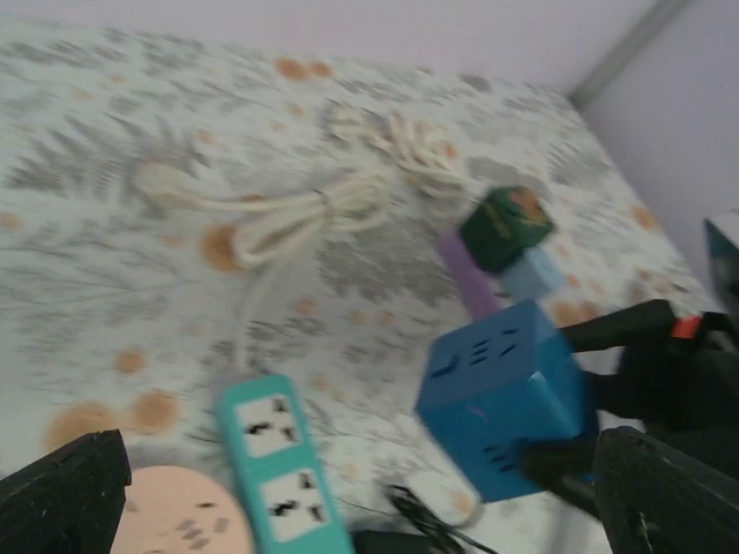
**Question:** The spot at (493, 122) vs the spot at (221, 94), which is nearer the lens?
**Answer:** The spot at (221, 94) is closer to the camera.

**Question:** Quick one: depth of the spot at (113, 114) (mm)?
**Answer:** 421 mm.

**Question:** Give me the depth of the spot at (30, 386). In mm, please.
**Answer:** Roughly 290 mm from the viewpoint.

**Question:** For this image, determine the depth of the spot at (306, 261). In mm, please.
**Answer:** The camera is 430 mm from the spot at (306, 261).

**Question:** Quick one: depth of the spot at (353, 436) (mm)?
**Answer:** Its depth is about 366 mm.

**Question:** What's the depth to the spot at (543, 260) (mm)?
**Answer:** The camera is 454 mm from the spot at (543, 260).

